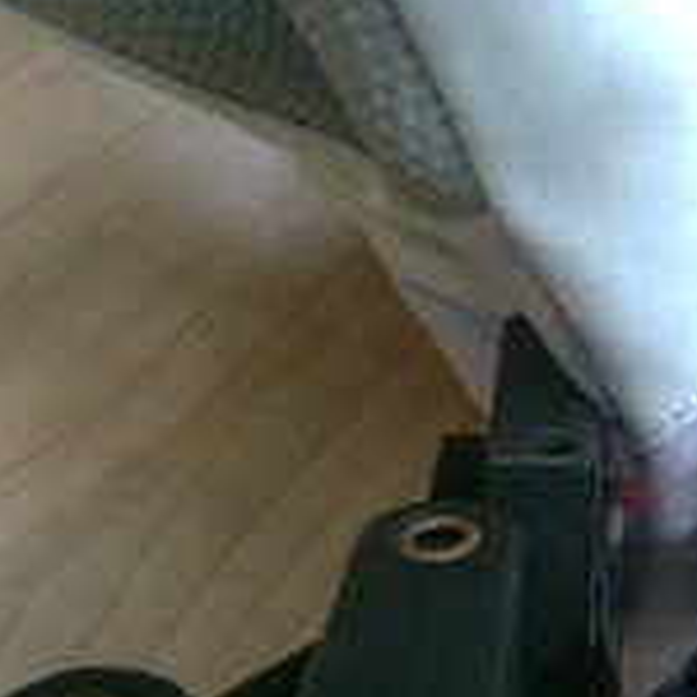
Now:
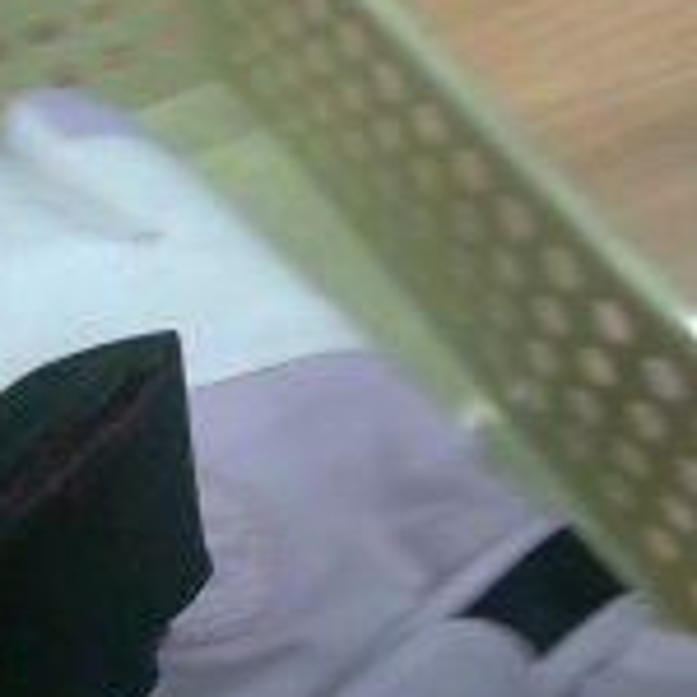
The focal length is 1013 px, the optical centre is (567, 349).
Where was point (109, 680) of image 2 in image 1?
on the gripper
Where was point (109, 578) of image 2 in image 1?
on the gripper
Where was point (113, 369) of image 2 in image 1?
on the gripper
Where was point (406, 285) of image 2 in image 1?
out of view
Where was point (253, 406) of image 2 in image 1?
out of view
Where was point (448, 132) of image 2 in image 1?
out of view
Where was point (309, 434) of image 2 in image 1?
out of view
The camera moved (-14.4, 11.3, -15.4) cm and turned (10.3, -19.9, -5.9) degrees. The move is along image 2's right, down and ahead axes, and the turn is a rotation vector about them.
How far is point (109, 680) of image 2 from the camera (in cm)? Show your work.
In image 1: it moves with the camera, so can't triangulate
Estimated depth ≈ 7.2 cm
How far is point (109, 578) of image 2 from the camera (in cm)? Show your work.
In image 1: it moves with the camera, so can't triangulate
Estimated depth ≈ 7.2 cm
